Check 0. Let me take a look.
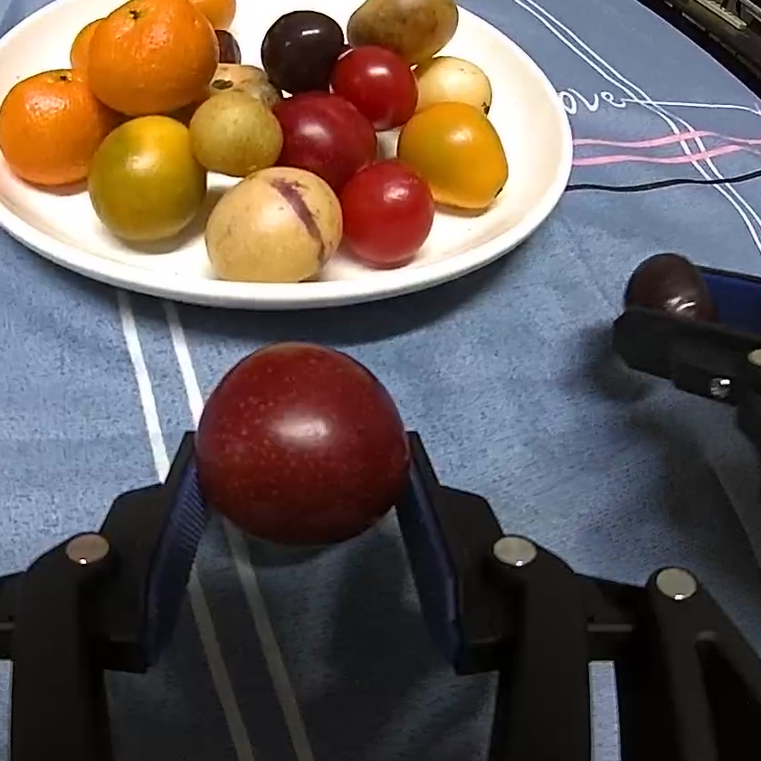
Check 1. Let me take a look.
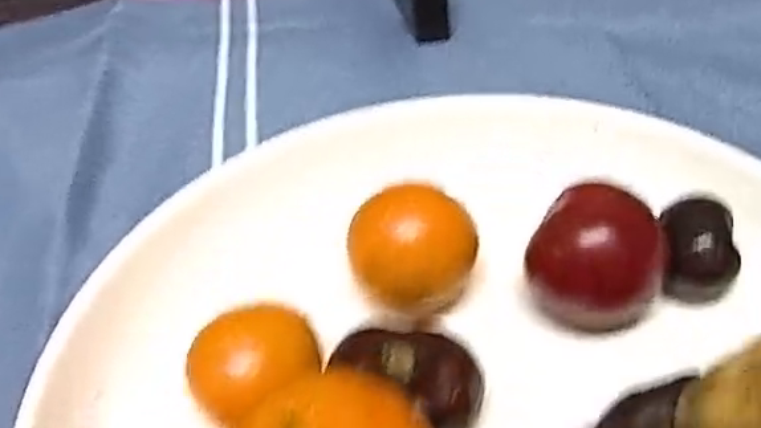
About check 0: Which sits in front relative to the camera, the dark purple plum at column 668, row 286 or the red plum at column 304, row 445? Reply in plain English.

The red plum is nearer the lens.

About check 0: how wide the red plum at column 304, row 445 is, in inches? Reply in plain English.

Around 1.6 inches, I'd say.

